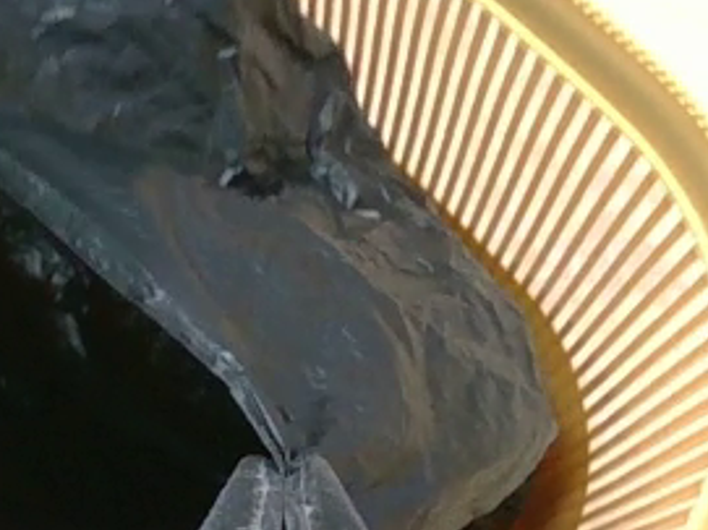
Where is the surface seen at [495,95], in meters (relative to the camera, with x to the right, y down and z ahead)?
(0.032, -0.038, 0.266)

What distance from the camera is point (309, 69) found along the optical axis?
233 millimetres

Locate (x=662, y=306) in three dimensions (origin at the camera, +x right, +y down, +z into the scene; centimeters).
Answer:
(6.6, 0.9, 24.7)

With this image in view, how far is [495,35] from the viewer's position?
9.94 inches

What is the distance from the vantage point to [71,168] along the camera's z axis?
18.4cm

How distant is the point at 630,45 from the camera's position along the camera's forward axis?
0.749 feet

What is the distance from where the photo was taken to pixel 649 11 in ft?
1.954

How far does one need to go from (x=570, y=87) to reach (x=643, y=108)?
0.018 metres

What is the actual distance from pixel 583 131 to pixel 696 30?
0.376 meters

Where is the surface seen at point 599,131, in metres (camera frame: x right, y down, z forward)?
(0.052, -0.028, 0.246)

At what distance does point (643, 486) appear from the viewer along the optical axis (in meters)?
0.242

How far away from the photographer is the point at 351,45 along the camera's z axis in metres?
0.297

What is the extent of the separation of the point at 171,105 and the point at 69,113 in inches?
0.74

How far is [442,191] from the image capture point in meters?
0.311

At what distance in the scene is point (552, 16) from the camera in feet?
0.783
